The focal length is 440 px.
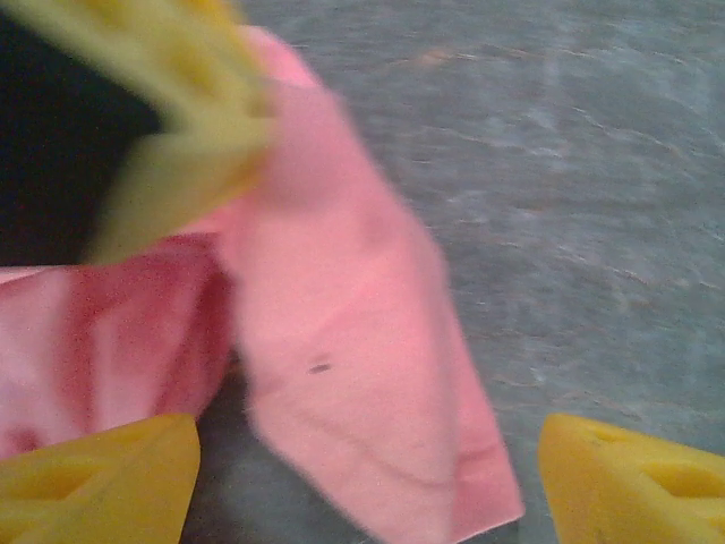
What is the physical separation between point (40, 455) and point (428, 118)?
0.200 m

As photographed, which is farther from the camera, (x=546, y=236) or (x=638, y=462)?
(x=546, y=236)

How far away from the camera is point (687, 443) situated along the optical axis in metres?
0.159

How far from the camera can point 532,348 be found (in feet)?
0.579

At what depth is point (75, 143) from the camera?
4.5 centimetres

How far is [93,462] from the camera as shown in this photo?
0.071m

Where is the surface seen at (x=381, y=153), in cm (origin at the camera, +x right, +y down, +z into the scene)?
(0.7, -5.6, 21.5)

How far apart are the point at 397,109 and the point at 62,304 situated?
16.8cm

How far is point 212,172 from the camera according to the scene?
0.199 feet

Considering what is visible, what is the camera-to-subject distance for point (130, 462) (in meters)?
0.070

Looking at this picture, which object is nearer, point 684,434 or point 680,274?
point 684,434

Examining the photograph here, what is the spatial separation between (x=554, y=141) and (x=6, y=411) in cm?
23.7

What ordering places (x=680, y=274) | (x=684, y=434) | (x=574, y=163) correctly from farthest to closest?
1. (x=574, y=163)
2. (x=680, y=274)
3. (x=684, y=434)

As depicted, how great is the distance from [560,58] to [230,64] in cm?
21.1

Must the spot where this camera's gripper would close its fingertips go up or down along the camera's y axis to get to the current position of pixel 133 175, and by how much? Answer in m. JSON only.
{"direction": "up", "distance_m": 0.046}

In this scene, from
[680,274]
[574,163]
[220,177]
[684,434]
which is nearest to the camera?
[220,177]

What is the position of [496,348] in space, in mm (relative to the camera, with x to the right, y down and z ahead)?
(52, 32, 178)

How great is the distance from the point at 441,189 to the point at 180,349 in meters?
0.130

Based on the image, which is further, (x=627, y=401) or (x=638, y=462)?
(x=627, y=401)

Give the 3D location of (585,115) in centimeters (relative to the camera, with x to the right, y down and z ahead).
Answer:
(10.5, -7.4, 21.1)

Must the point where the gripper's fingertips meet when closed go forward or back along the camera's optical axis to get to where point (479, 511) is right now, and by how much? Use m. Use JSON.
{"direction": "forward", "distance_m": 0.061}

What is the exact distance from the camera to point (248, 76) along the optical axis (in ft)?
0.236

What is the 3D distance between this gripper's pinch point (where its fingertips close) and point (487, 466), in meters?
0.087

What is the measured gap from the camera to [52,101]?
0.137 feet

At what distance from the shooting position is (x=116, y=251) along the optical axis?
0.064 meters

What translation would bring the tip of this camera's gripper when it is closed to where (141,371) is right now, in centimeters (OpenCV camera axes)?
(-7.8, 0.0, 5.9)

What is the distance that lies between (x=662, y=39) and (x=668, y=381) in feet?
0.563
